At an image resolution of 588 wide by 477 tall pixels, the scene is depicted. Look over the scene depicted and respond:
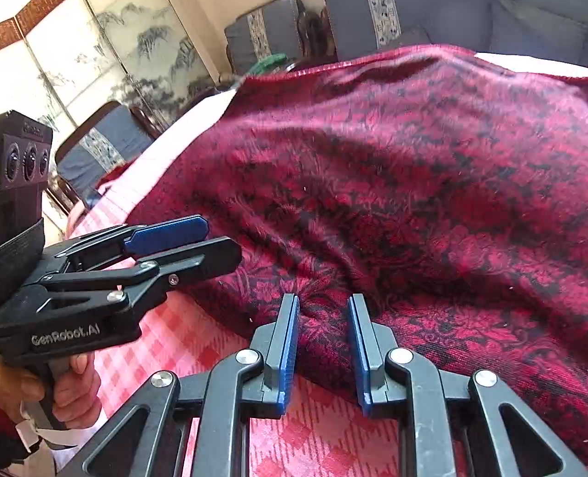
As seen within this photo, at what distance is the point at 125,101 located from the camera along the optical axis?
4.917 feet

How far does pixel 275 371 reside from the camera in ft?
0.242

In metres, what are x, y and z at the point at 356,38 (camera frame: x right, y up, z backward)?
(0.256, 0.893, -1.020)

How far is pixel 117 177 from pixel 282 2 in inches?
47.66

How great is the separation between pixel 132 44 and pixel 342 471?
2.155m

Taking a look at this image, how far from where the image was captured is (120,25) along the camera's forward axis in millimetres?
1200

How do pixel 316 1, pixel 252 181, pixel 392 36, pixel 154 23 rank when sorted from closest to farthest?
1. pixel 252 181
2. pixel 392 36
3. pixel 316 1
4. pixel 154 23

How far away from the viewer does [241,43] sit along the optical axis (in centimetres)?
136.2

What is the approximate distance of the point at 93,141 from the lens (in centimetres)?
115.8

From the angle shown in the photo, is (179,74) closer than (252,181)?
No

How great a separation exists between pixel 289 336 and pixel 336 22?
1379 mm

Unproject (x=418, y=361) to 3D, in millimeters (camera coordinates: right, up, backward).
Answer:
(35, -36, -71)

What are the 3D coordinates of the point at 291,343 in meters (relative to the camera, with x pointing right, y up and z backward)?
(-0.001, -0.034, -0.088)

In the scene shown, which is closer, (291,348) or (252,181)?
(291,348)

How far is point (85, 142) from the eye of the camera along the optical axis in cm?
113.2

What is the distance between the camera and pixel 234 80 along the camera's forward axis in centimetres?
145.9

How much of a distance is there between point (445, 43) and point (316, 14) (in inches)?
28.50

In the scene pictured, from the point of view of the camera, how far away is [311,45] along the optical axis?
1.202m

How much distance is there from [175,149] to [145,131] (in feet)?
3.913

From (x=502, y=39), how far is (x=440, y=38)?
27.0 centimetres

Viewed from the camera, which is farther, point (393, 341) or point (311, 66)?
point (311, 66)

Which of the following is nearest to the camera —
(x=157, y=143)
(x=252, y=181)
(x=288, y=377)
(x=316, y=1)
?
(x=288, y=377)

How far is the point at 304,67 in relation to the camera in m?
1.004
